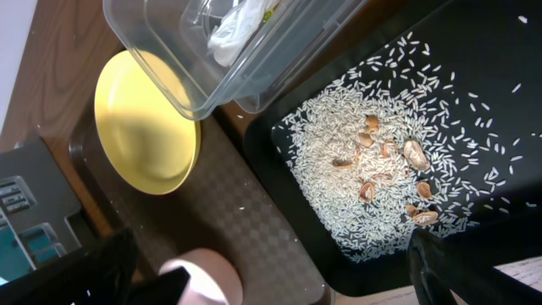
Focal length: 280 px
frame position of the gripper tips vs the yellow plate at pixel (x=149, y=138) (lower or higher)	Lower
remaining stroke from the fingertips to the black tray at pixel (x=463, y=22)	14.6 cm
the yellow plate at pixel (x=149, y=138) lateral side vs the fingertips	Left
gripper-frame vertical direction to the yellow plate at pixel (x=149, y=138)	Down
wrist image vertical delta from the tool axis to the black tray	Up by 7.4 cm
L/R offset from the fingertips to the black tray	Right by 13.9 cm
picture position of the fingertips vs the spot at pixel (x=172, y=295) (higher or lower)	Higher
